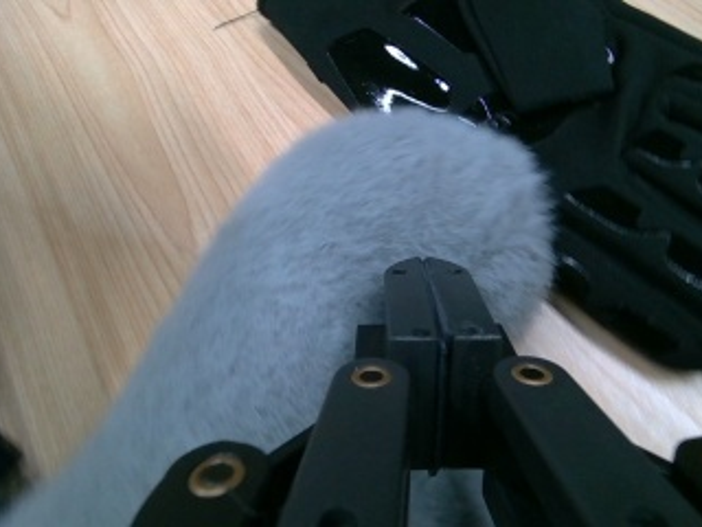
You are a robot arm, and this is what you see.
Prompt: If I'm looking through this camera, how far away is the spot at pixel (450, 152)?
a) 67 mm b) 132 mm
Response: b

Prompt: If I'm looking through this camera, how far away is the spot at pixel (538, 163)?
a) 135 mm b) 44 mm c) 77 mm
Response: a

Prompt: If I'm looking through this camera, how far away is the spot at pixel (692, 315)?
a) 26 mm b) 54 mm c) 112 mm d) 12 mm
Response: c

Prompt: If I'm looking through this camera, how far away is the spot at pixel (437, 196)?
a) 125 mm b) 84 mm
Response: a

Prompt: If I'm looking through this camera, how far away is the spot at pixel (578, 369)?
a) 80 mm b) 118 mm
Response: b

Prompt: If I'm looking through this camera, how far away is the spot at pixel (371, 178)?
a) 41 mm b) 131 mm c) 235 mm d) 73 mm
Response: b

